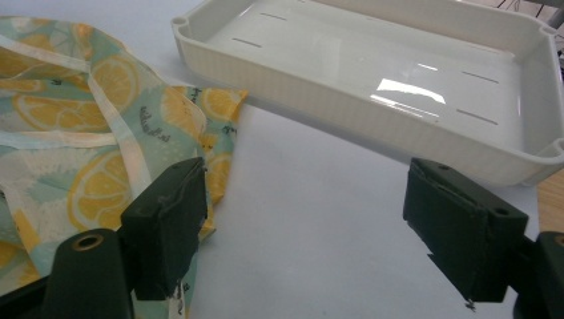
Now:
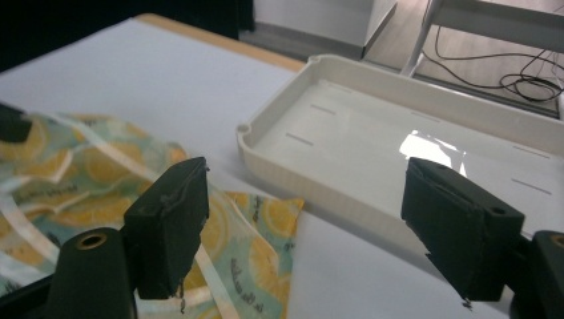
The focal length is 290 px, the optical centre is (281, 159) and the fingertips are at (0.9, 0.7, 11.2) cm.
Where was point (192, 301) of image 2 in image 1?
[90, 143]
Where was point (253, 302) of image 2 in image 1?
[158, 134]
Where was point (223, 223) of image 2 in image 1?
[134, 78]
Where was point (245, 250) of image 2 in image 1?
[157, 97]
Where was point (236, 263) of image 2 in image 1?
[145, 110]
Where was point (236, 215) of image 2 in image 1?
[147, 70]
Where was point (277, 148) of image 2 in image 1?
[222, 48]
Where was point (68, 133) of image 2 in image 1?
out of view
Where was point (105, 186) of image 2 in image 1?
[10, 76]
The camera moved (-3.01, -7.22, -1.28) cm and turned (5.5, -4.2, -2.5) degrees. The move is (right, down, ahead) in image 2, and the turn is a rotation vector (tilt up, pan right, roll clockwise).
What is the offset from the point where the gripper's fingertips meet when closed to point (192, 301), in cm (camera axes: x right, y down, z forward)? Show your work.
Same point in image 1: (90, 143)
Lens distortion: small
With the camera's turn undone = (90, 143) rotated by (-5.5, 4.2, 2.5) degrees = (120, 163)
Disparity in y = 163 - 301 = -138 px
Pixels from centre = 163 - 159 = 4 px
Depth = (focal length * move down - pixels from centre * move ahead) / disparity = (290 * (-7.22) - 4 * (-1.28)) / (-138) = (-2093.8 - (-5.12)) / (-138) = -2088.68 / (-138) = 15.1 cm
Right of the camera = (x - centre x) * depth / focal length = (192 - 281) * 15.1 / 290 = -4.6 cm
Down from the camera = (y - centre y) * depth / focal length = (301 - 159) * 15.1 / 290 = 7.4 cm
From the fingertips = (right, down, depth) - fingertips = (-4.6, 7.4, 15.1) - (0.9, 0.7, 11.2) = (-5.5, 6.7, 3.9) cm
If I closed now, would that point be between the fingertips? no
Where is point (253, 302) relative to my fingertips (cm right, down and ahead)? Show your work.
Same point in image 1: (158, 134)
Lens distortion: small
With the camera's turn undone = (158, 134) rotated by (-5.5, 4.2, 2.5) degrees = (183, 157)
Disparity in y = 157 - 302 = -145 px
Pixels from centre = 157 - 159 = -2 px
Depth = (focal length * move down - pixels from centre * move ahead) / disparity = (290 * (-7.22) - (-2) * (-1.28)) / (-145) = (-2093.8 - 2.56) / (-145) = -2096.36 / (-145) = 14.5 cm
Right of the camera = (x - centre x) * depth / focal length = (253 - 281) * 14.5 / 290 = -1.4 cm
Down from the camera = (y - centre y) * depth / focal length = (302 - 159) * 14.5 / 290 = 7.2 cm
From the fingertips = (right, down, depth) - fingertips = (-1.4, 7.2, 14.5) - (0.9, 0.7, 11.2) = (-2.3, 6.5, 3.3) cm
If I closed now, would that point be between the fingertips? no
